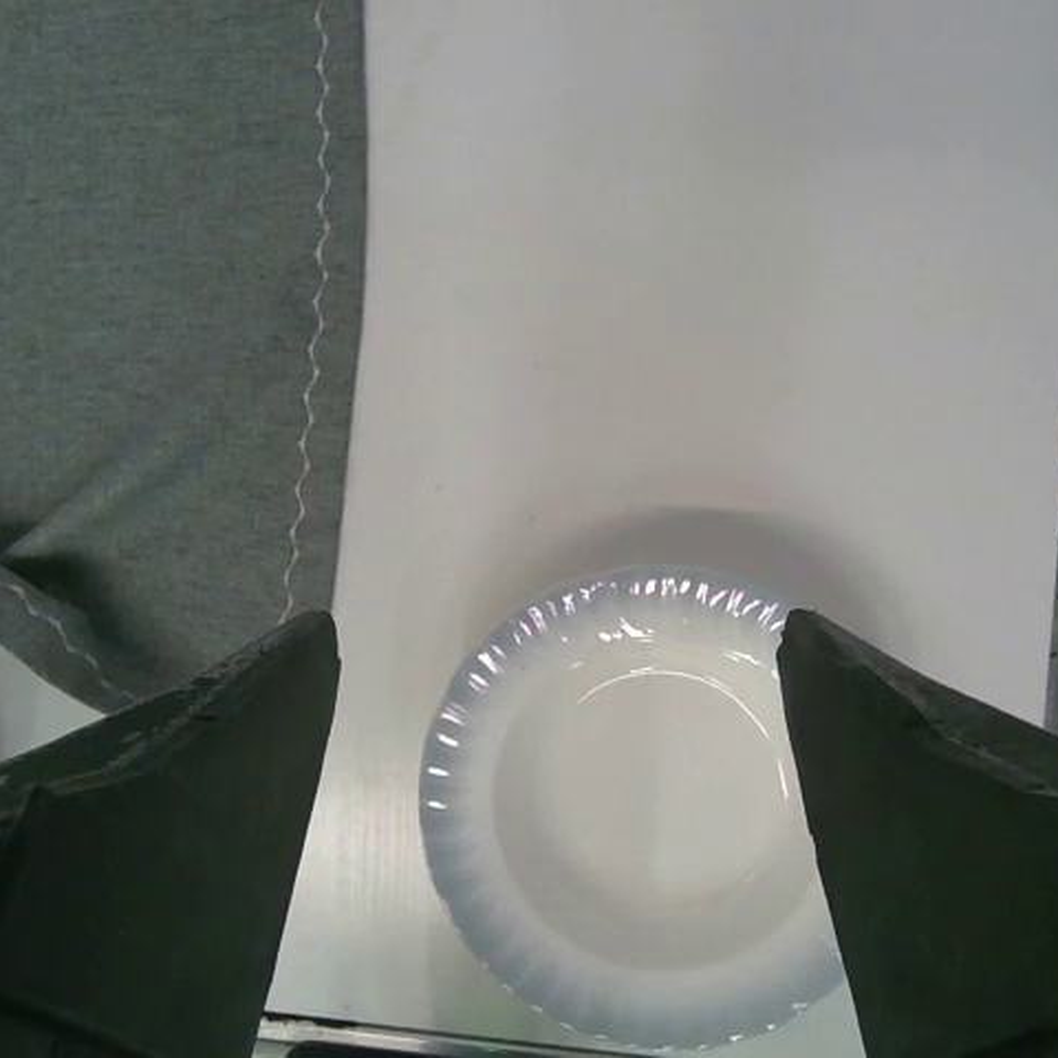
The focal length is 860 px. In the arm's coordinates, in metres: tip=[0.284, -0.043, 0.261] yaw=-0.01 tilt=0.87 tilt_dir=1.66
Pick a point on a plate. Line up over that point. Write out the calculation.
Plate: pixel (616, 836)
Spot straight below the gripper: (622, 547)
Error right in the picture: about -0.002 m
Error up in the picture: about -0.133 m
Picture right, in the arm's axes = (cos(yaw), sin(yaw)) = (cos(-0.01), sin(-0.01)) = (1.000, -0.010)
Picture up, in the arm's axes = (-sin(yaw), cos(yaw)) = (0.010, 1.000)
Move = error right * picture right + error up * picture up = -0.002 * (1.000, -0.010) + (-0.133) * (0.010, 1.000) = (-0.003, -0.133) m
Goal = tip + move = (0.284, -0.043) + (-0.003, -0.133) = (0.281, -0.176) m
Distance to move = sqrt((-0.003)^2 + (-0.133)^2) = 0.133 m
Lined up already (within 0.02 m)? 0.133 >= 0.02, so no
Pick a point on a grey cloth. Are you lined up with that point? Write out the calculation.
Grey cloth: pixel (111, 188)
Spot straight below the gripper: (622, 547)
Error right in the picture: about -0.252 m
Error up in the picture: about 0.175 m
Picture right, in the arm's axes = (cos(yaw), sin(yaw)) = (cos(-0.01), sin(-0.01)) = (1.000, -0.010)
Picture up, in the arm's axes = (-sin(yaw), cos(yaw)) = (0.010, 1.000)
Move = error right * picture right + error up * picture up = -0.252 * (1.000, -0.010) + 0.175 * (0.010, 1.000) = (-0.250, 0.178) m
Goal = tip + move = (0.284, -0.043) + (-0.250, 0.178) = (0.034, 0.135) m
Distance to move = sqrt((-0.250)^2 + 0.178^2) = 0.307 m
Lined up (within 0.02 m)? 0.307 >= 0.02, so no
